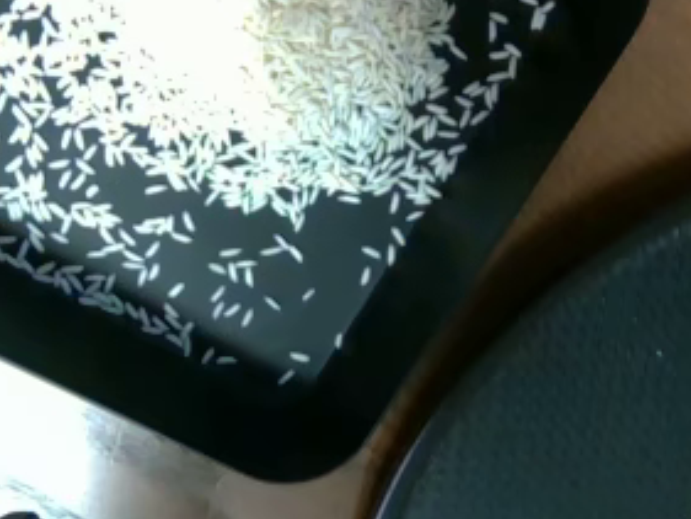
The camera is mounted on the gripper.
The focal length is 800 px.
Need to know if the surface at (175, 15) is further from the camera than the surface at (556, 485).
No

Say how far the surface at (102, 1) is from the surface at (382, 136).
9 cm

Please tell me the depth of the surface at (102, 1) as seen from the camera.
23 cm

What's the distance to the surface at (75, 18) from the camera position?
23 cm

